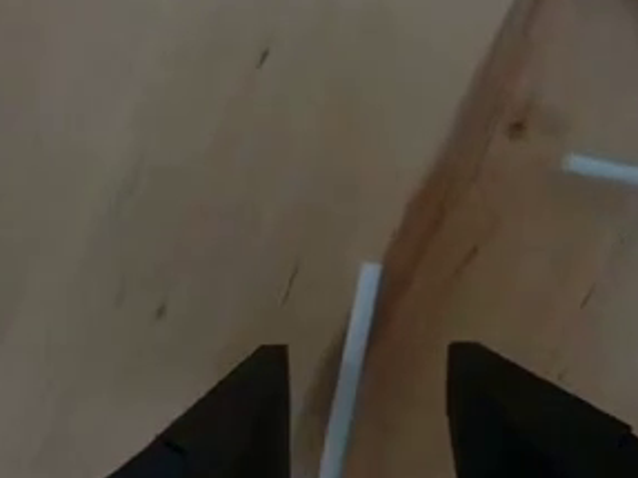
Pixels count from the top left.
In camera coordinates, point 545,96 has a depth of 10.9 cm.
The estimated depth of the blue lollipop @ 334,412 from the camera is 11.5 cm.
Seen from the camera, point 625,394 lies at a depth of 12.1 cm.
The vector from point 207,216 to point 545,96 has a length of 5.4 cm.
Relative to the camera, point 207,216 sits at a depth of 10.7 cm.
